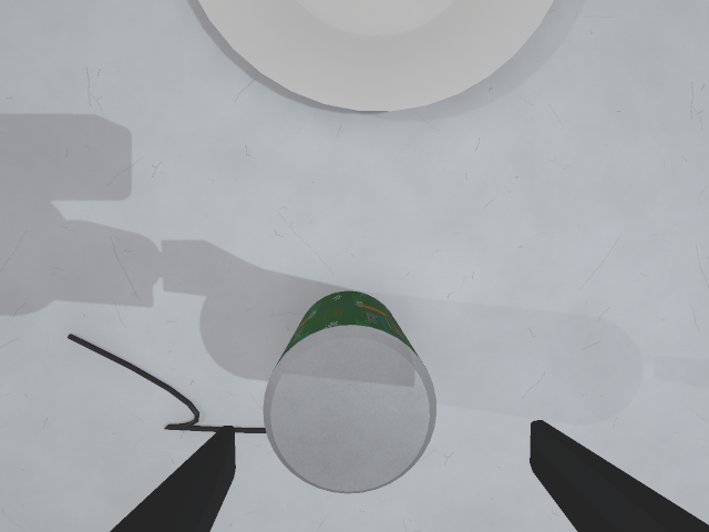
How far from the point at [79, 251] is the can near [349, 398]? Answer: Best guess: 22.7 centimetres.
how far the point at [505, 378] from the point at [327, 489] Answer: About 16.7 centimetres.
which is deeper the point at [92, 246] or the can near [349, 398] Answer: The point at [92, 246] is further away.
camera distance: the point at [236, 450] less than the point at [327, 489]? Write 1 for yes and 0 for no. Answer: 0
